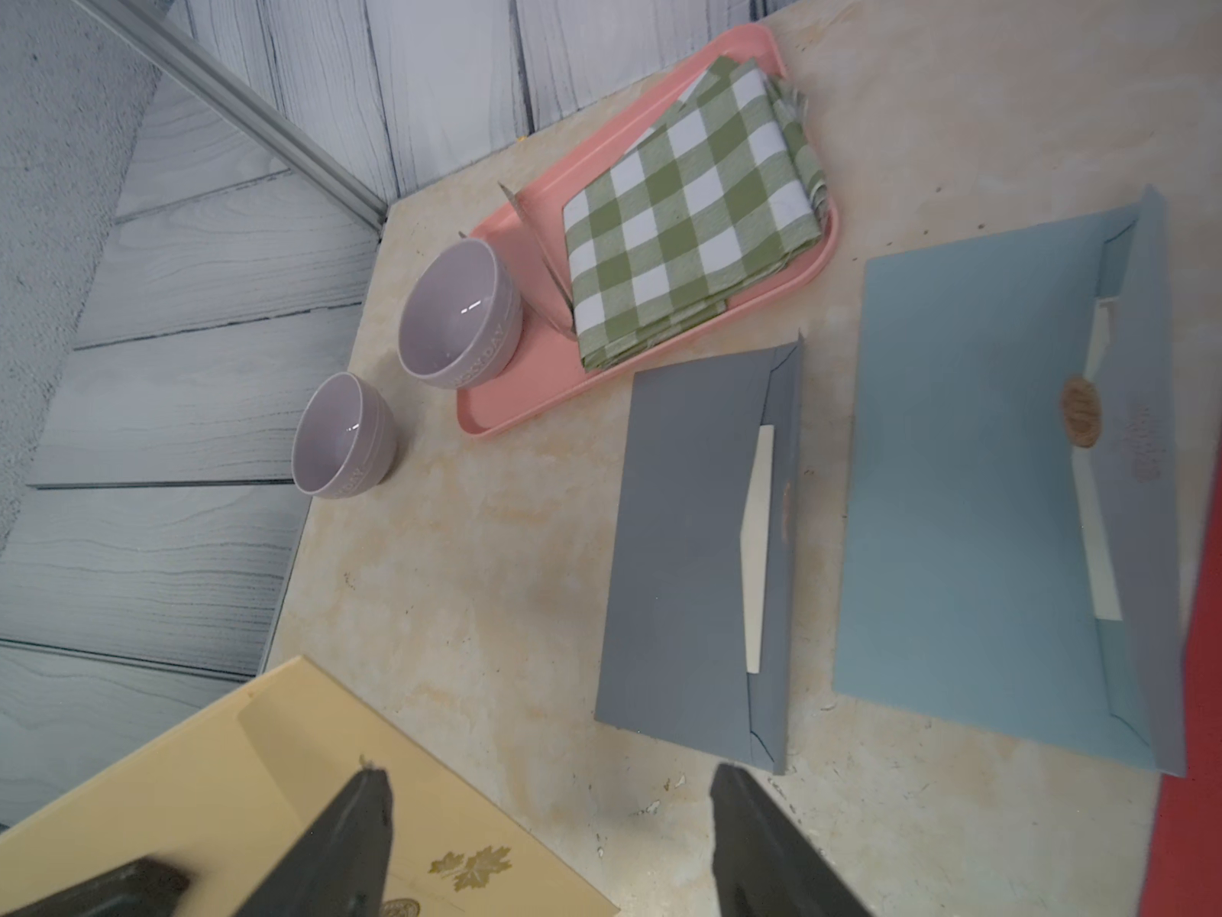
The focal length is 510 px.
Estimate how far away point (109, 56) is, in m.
0.507
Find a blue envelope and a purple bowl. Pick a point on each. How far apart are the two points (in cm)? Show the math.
Blue envelope: pixel (1008, 619), depth ~ 21.7 cm
Purple bowl: pixel (463, 307), depth ~ 44.0 cm
Difference across the image ~ 33.2 cm
Depth difference = 44.0 - 21.7 = 22.3 cm
Total distance = sqrt(difference across the image**2 + depth difference**2) = sqrt(33.2**2 + 22.3**2) = 40.0 cm
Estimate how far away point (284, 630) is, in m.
0.548
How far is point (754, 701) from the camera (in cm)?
26.6
